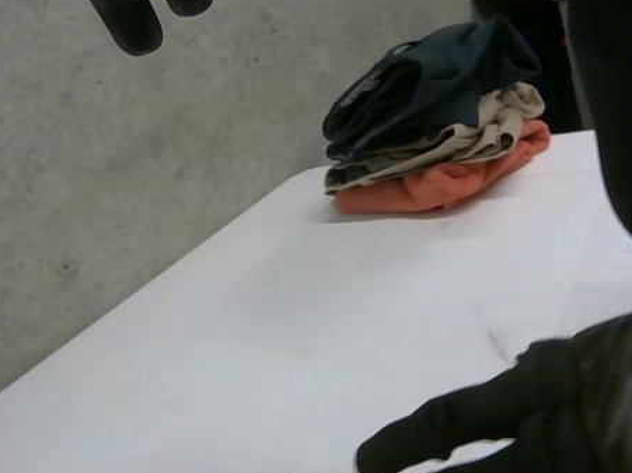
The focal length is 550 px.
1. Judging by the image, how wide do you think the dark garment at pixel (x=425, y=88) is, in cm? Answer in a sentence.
The width across the dark garment at pixel (x=425, y=88) works out to 9.5 centimetres.
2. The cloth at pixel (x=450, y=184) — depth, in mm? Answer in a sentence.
Along the camera's viewing axis, the cloth at pixel (x=450, y=184) is 577 millimetres out.
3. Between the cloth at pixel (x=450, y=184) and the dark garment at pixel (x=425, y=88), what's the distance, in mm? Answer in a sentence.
As the crow flies, the cloth at pixel (x=450, y=184) to the dark garment at pixel (x=425, y=88) is 105 millimetres.
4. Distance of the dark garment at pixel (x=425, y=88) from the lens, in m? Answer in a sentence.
In camera coordinates, the dark garment at pixel (x=425, y=88) has a depth of 0.542 metres.
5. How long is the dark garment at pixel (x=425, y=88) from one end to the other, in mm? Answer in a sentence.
The overall length of the dark garment at pixel (x=425, y=88) works out to 248 millimetres.
